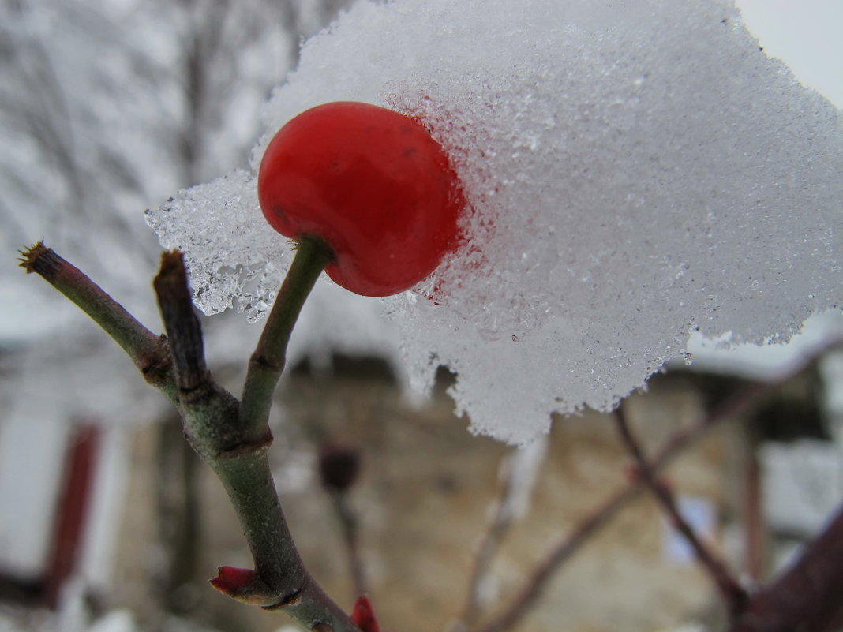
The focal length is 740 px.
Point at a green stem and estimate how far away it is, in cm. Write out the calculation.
Location: (279, 334)
Edges: (245, 431), (316, 237)
Apparent size = sqrt((316 - 245)^2 + (431 - 237)^2) = 207 px
True size ≈ 1.2 cm
Distance = focal length * true size / apparent size = 740 * 1.2 / 207 = 4.3 cm
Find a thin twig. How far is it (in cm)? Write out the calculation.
Location: (680, 521)
Edges: (614, 413), (742, 610)
Apparent size = sqrt((742 - 614)^2 + (610 - 413)^2) = 235 px
True size ≈ 3.4 cm
Distance = focal length * true size / apparent size = 740 * 3.4 / 235 = 10.7 cm
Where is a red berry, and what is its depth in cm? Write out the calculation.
Location: (362, 194)
Edges: (278, 132), (443, 255)
Apparent size = sqrt((443 - 278)^2 + (255 - 132)^2) = 206 px
True size ≈ 1.3 cm
Distance = focal length * true size / apparent size = 740 * 1.3 / 206 = 4.7 cm
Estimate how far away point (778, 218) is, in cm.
4.8
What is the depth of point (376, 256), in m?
0.046
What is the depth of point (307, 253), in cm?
4.5
